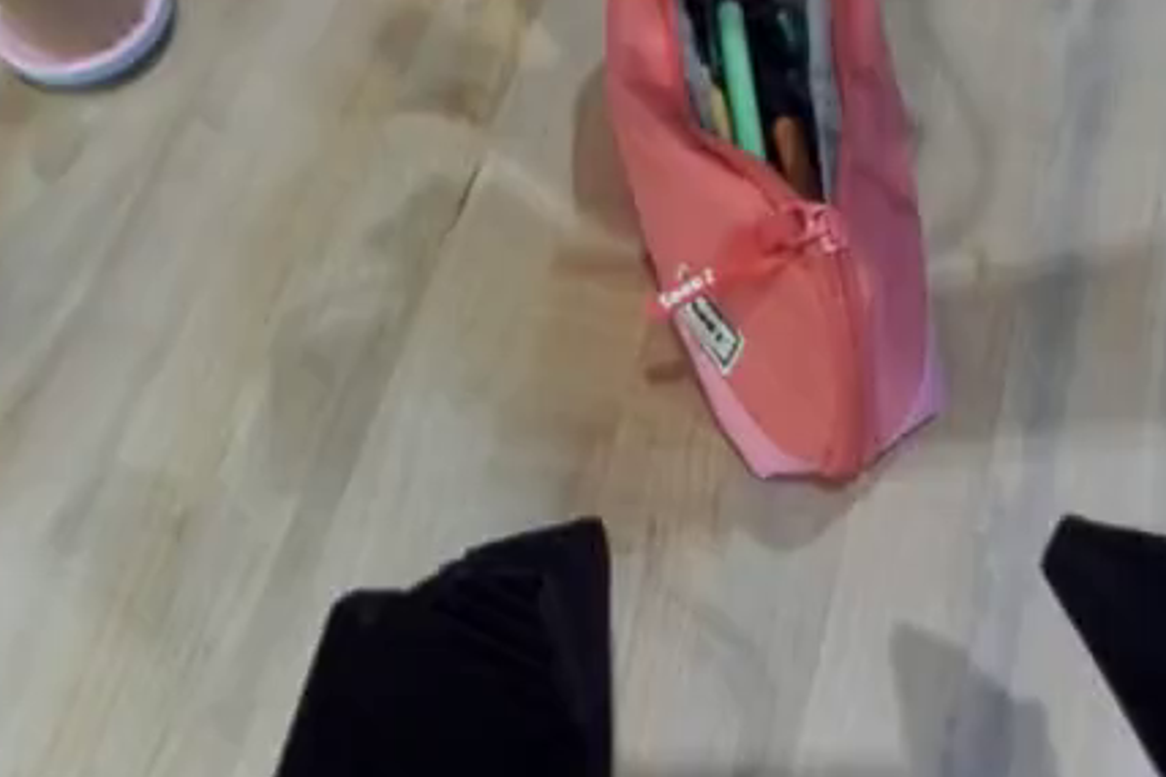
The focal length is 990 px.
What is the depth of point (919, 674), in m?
0.340
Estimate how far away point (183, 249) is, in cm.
41.6
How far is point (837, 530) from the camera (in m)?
0.359
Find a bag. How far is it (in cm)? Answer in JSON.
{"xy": [791, 273], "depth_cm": 30.3}
